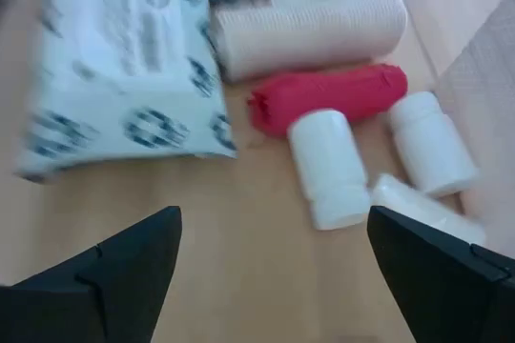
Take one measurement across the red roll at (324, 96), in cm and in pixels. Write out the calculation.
Real size ≈ 11.6 cm
Opposite edges: (249, 112), (407, 79)
Size in the image = √((407 - 249)² + (112 - 79)²) = 161 px
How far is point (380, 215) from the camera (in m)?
0.103
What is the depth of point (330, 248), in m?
0.194
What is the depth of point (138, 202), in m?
0.186
